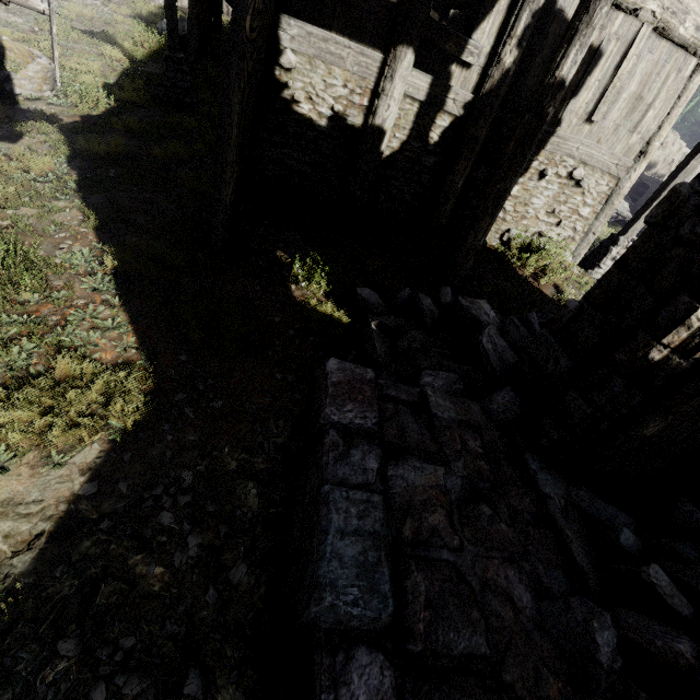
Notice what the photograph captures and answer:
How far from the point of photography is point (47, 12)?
8641mm

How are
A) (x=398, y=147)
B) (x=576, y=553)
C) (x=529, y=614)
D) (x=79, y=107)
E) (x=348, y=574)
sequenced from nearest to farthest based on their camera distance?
(x=348, y=574), (x=529, y=614), (x=576, y=553), (x=398, y=147), (x=79, y=107)

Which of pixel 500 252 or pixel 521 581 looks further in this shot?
pixel 500 252

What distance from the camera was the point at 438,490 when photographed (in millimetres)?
2988

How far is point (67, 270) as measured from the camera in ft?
16.3

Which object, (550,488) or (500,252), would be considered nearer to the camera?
(550,488)

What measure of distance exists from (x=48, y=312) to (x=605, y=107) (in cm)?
1119

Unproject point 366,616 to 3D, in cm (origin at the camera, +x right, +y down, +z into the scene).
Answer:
(10, 154, 202)

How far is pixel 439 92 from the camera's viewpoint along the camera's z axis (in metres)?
7.04

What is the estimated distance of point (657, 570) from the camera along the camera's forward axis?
8.19 ft

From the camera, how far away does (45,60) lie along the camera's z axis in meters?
9.00

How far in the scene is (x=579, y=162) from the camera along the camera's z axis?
8.63m

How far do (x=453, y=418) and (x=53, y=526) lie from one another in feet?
12.2

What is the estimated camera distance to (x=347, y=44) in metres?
6.29

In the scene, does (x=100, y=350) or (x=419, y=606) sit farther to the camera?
(x=100, y=350)

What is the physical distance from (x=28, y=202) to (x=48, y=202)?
10.6 inches

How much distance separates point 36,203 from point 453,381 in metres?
7.21

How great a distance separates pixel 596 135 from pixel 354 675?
11.0 metres

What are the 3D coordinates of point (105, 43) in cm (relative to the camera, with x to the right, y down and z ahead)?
(-881, -1106, 1262)

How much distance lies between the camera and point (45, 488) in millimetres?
3041

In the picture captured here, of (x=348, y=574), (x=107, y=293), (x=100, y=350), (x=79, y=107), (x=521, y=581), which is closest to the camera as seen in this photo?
(x=348, y=574)

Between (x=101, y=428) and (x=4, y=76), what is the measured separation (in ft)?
34.9

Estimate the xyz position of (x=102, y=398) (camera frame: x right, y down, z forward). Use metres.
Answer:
(-2.59, 0.51, 3.65)
